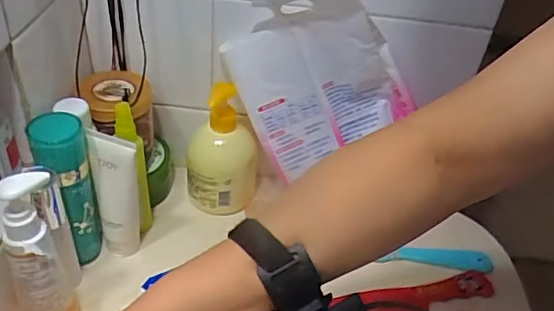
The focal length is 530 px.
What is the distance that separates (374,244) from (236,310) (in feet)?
0.345

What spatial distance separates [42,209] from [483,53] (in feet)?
1.582

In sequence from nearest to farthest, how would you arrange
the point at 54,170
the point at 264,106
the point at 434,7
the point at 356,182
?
the point at 356,182
the point at 54,170
the point at 434,7
the point at 264,106

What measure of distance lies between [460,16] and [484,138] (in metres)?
0.266

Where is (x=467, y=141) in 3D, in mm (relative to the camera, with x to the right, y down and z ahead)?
(122, -9, 341)

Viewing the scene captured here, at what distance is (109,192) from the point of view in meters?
0.553

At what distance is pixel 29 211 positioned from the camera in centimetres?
43.6

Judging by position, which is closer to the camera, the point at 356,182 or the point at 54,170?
the point at 356,182

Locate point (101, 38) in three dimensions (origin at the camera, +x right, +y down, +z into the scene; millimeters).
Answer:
(-214, -143, 648)

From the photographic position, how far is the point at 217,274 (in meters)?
0.352

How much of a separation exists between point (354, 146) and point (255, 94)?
9.89 inches

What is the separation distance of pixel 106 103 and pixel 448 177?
373 millimetres

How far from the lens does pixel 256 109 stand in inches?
24.17

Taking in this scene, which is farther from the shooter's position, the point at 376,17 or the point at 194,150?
the point at 194,150

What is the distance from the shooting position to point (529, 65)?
0.316 m

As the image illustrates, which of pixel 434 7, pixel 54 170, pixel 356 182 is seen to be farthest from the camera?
pixel 434 7

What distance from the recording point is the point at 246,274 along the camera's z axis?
353 mm

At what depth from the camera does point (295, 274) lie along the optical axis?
13.78 inches

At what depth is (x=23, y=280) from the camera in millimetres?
457

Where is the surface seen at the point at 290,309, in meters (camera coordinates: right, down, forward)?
(0.009, 0.106, 0.364)

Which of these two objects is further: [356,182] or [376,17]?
[376,17]

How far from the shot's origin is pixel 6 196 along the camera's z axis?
0.417m

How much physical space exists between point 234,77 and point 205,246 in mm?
210
